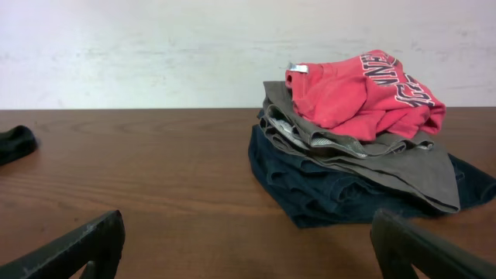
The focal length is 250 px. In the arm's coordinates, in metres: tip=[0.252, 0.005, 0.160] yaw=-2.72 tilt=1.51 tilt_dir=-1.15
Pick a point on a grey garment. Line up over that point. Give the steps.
Grey garment: at (365, 162)
Spot straight below the gripper: below the picture
Offset right in the picture ≈ 0.133 m
Offset up in the picture ≈ 0.179 m
Picture right, in the arm's axes = (cos(yaw), sin(yaw)) = (cos(-2.72), sin(-2.72)) = (-0.912, -0.409)
Picture up, in the arm's axes = (-sin(yaw), cos(yaw)) = (0.409, -0.912)
Move = offset right * picture right + offset up * picture up = 0.133 * (-0.912, -0.409) + 0.179 * (0.409, -0.912) = (-0.048, -0.218) m
New position = tip + move = (0.252, 0.005) + (-0.048, -0.218) = (0.204, -0.213) m
Distance to move = sqrt((-0.048)^2 + (-0.218)^2) = 0.223 m
Lined up before the move (within 0.02 m)? 0.223 >= 0.02, so no
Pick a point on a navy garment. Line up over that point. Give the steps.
Navy garment: at (325, 194)
Spot straight below the gripper: below the picture
Offset right in the picture ≈ 0.085 m
Offset up in the picture ≈ 0.165 m
Picture right, in the arm's axes = (cos(yaw), sin(yaw)) = (cos(-2.72), sin(-2.72)) = (-0.912, -0.409)
Picture up, in the arm's axes = (-sin(yaw), cos(yaw)) = (0.409, -0.912)
Move = offset right * picture right + offset up * picture up = 0.085 * (-0.912, -0.409) + 0.165 * (0.409, -0.912) = (-0.010, -0.185) m
New position = tip + move = (0.252, 0.005) + (-0.010, -0.185) = (0.242, -0.180) m
Distance to move = sqrt((-0.010)^2 + (-0.185)^2) = 0.185 m
Lined up before the move (within 0.02 m)? 0.185 >= 0.02, so no
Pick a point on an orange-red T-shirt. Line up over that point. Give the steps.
Orange-red T-shirt: at (364, 97)
Spot straight below the gripper: below the picture
Offset right in the picture ≈ 0.147 m
Offset up in the picture ≈ 0.237 m
Picture right, in the arm's axes = (cos(yaw), sin(yaw)) = (cos(-2.72), sin(-2.72)) = (-0.912, -0.409)
Picture up, in the arm's axes = (-sin(yaw), cos(yaw)) = (0.409, -0.912)
Move = offset right * picture right + offset up * picture up = 0.147 * (-0.912, -0.409) + 0.237 * (0.409, -0.912) = (-0.037, -0.276) m
New position = tip + move = (0.252, 0.005) + (-0.037, -0.276) = (0.215, -0.271) m
Distance to move = sqrt((-0.037)^2 + (-0.276)^2) = 0.278 m
Lined up before the move (within 0.02 m)? 0.278 >= 0.02, so no
